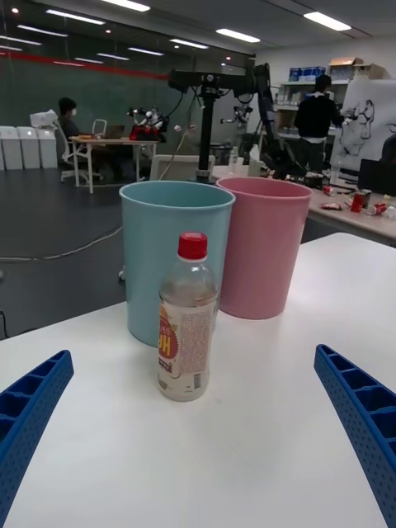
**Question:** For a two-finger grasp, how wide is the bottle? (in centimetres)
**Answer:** 6.5 centimetres

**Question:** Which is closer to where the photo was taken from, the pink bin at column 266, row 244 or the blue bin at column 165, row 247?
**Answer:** the blue bin

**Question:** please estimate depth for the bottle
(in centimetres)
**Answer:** 35.4 centimetres

